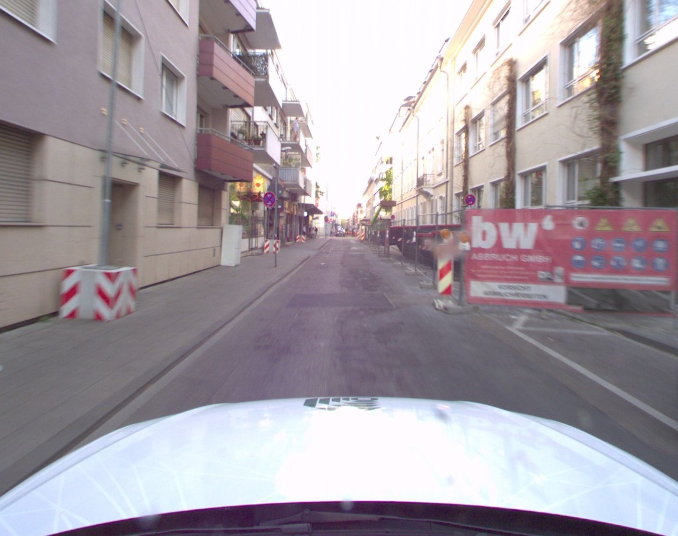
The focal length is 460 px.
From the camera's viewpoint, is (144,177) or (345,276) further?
(345,276)

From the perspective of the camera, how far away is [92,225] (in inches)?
315

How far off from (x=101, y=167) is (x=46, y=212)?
3.50 feet

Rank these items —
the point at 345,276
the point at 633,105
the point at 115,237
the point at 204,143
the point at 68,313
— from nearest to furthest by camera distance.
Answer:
the point at 68,313 → the point at 115,237 → the point at 633,105 → the point at 204,143 → the point at 345,276

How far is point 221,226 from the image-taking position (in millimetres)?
16528

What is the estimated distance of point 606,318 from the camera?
9.02m

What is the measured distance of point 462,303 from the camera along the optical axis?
29.5 ft

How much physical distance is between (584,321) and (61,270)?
9.22 metres

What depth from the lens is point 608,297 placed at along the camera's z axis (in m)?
8.01

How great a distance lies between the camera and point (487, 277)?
8608 mm

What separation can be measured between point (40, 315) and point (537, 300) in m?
8.19

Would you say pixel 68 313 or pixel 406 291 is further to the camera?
pixel 406 291

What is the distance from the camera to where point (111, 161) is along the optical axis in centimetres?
736

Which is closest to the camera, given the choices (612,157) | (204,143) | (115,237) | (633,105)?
(115,237)

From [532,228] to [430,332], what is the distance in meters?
2.89

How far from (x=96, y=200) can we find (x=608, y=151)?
12080 mm

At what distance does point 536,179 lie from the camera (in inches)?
759

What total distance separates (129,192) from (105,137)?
1662mm

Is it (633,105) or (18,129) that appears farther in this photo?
(633,105)

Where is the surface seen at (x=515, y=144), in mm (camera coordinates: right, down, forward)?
(7419, -5167, 18807)

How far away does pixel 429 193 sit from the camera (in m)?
35.4

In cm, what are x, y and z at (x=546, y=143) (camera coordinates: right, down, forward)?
(736, -438, 1589)

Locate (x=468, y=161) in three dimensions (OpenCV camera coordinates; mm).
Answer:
(7484, -6100, 25891)
